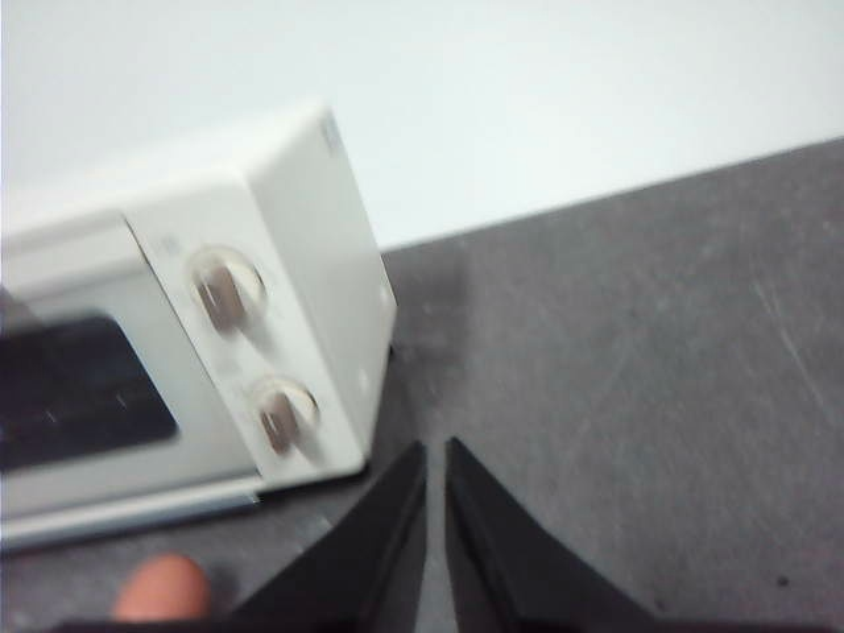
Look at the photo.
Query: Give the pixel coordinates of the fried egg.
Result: Can't see any fried egg
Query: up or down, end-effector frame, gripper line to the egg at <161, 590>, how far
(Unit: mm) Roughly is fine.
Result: 163 millimetres down
